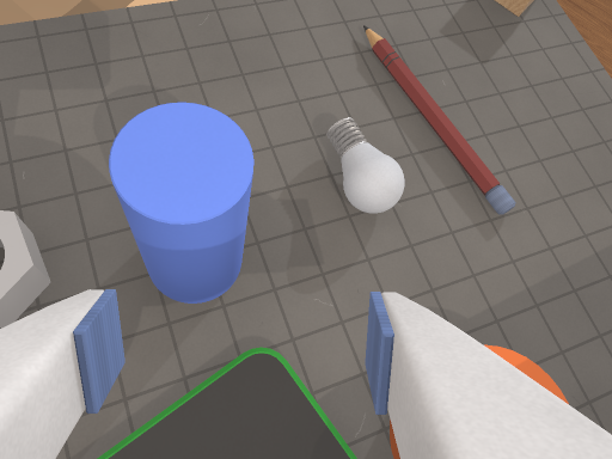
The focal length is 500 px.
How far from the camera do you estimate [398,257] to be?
0.598 ft

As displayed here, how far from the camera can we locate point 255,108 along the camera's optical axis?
0.198 meters

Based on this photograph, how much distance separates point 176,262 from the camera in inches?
5.01

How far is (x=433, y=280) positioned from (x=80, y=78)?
0.153 meters

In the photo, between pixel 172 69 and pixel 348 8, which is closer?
pixel 172 69

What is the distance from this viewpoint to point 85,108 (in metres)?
0.186

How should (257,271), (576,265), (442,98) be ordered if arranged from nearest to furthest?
(257,271), (576,265), (442,98)

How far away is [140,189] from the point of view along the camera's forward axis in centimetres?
10.7

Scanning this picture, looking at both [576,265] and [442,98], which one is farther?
[442,98]

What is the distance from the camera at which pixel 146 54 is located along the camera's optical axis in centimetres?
20.0

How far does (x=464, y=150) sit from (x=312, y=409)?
0.378ft

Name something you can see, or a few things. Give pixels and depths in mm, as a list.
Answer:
- bulb (366, 170): 171 mm
- cylinder (185, 196): 108 mm
- pencil (441, 124): 201 mm

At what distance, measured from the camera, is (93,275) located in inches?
6.38

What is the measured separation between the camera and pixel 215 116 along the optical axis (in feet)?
0.385

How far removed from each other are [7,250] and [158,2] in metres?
0.125

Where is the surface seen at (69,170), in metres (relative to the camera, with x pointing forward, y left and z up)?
(0.175, 0.083, 0.021)

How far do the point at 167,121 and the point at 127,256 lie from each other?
0.222 ft

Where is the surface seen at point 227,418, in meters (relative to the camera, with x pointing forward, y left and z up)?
(0.144, 0.023, -0.055)
